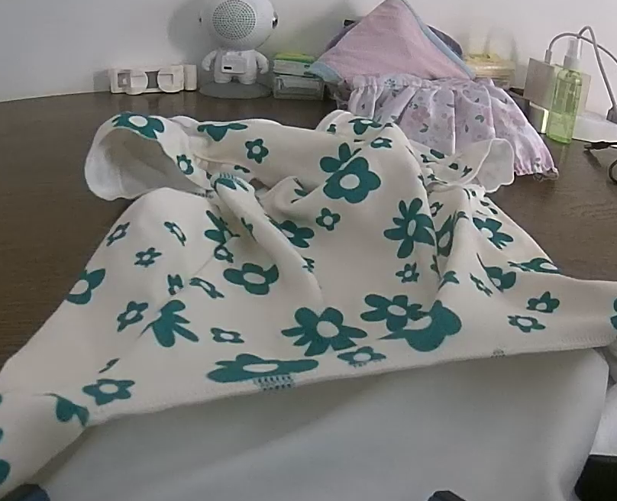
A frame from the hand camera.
**Question:** Distance of the point at (455, 322) from the lens? Give it in inches. Just the number.
**Answer:** 7.4

**Question:** Report the depth value at the point at (30, 499). Give it in inches. Just the number.
**Answer:** 4.5

**Question:** Say how far the point at (333, 240) is from the point at (455, 322). Give it in inches. Just the number.
**Answer:** 4.3

**Question:** Is the point at (158, 363) at less than 14 inches from the camera?
**Answer:** yes

**Question:** how far between the point at (158, 363) and the point at (335, 147)
Give it in inches. Just the number.
**Answer:** 7.6

